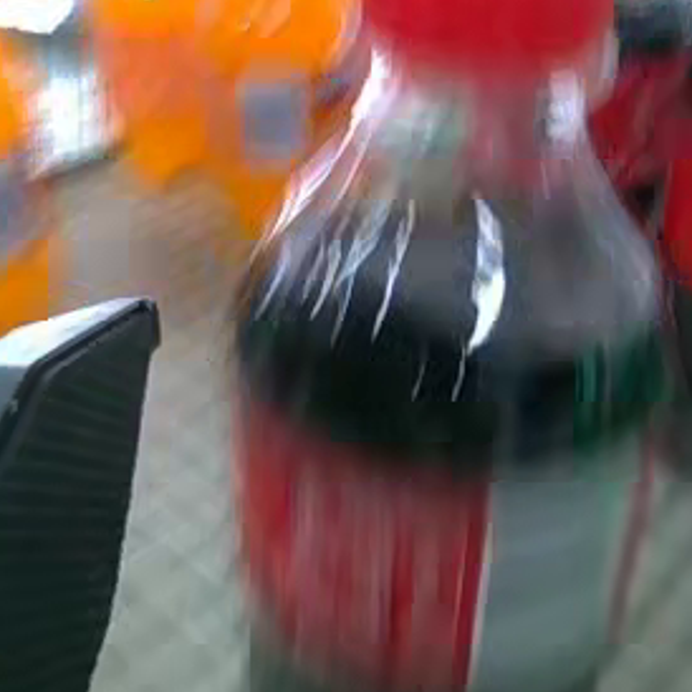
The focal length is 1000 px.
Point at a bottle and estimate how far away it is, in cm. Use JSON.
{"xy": [453, 294], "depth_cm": 13.5}
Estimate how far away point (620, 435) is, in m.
0.144
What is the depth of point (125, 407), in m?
0.092
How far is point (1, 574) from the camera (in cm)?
6.6
